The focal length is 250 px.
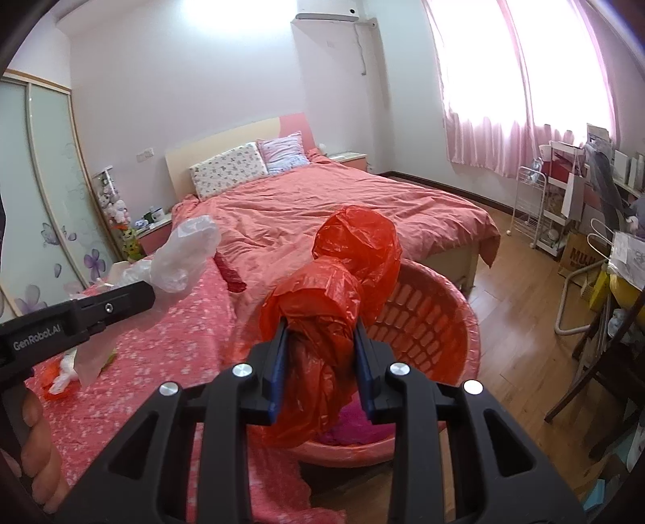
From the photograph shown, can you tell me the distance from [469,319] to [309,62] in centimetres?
295.7

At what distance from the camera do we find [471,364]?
18.4 cm

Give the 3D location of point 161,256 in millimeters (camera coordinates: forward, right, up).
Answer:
(132, -99, 4)

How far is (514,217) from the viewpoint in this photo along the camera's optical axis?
1.531 m

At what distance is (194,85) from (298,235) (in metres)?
2.115

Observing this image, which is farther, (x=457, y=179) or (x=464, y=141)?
(x=457, y=179)

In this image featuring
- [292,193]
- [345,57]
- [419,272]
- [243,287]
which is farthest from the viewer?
[345,57]

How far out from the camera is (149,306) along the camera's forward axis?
12.5 cm

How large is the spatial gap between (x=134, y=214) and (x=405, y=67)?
336.6 cm

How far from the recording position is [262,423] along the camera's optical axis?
6.4cm

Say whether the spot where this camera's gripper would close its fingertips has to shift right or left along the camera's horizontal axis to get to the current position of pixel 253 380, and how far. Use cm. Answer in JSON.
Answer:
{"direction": "left", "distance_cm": 2.3}

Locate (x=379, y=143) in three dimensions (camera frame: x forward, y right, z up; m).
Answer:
(2.898, 0.755, 1.562)

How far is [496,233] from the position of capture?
945 millimetres

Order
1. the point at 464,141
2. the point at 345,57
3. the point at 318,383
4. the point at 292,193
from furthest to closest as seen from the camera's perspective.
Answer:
the point at 345,57, the point at 464,141, the point at 292,193, the point at 318,383

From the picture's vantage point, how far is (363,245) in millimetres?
138

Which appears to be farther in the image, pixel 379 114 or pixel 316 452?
pixel 379 114

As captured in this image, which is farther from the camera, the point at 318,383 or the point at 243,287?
the point at 243,287

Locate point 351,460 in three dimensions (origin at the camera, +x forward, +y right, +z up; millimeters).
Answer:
(144, 23, -149)

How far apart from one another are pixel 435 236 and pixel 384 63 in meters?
2.777

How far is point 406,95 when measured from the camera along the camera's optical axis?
2.273 m

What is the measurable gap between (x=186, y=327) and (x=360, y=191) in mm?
1269

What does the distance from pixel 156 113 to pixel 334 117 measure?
6.396ft

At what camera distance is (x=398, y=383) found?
71 mm

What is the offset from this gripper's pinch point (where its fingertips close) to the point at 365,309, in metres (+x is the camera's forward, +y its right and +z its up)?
(0.001, 0.022, 0.012)

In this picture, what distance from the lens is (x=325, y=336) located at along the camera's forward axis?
0.098 metres

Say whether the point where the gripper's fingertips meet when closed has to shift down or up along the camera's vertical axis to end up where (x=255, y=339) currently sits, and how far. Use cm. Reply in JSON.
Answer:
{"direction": "down", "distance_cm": 5.7}

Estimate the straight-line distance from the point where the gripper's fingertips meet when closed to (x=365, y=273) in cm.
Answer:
3.9
